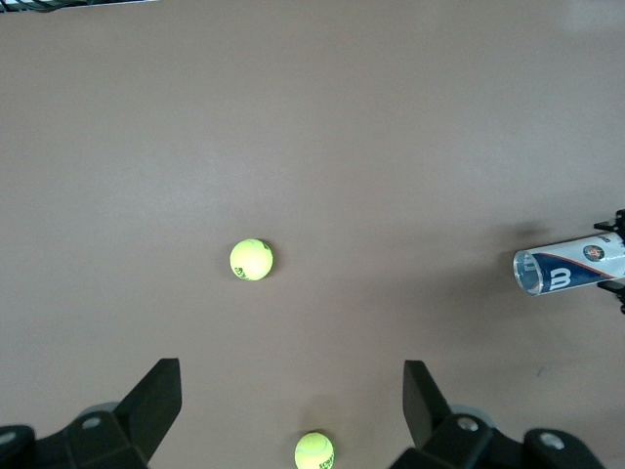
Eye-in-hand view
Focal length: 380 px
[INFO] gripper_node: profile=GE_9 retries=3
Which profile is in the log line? The profile is GE_9.
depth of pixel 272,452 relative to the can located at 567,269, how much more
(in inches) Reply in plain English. About 4 inches further away.
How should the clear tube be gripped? Gently around its sides, without crushing it
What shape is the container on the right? A cylinder, like a tube
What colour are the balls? The balls are bright yellow-green.
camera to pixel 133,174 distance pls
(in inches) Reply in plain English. Pixel 133,174 sits about 25 inches away.
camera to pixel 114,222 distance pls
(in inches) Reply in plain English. About 25 inches from the camera.
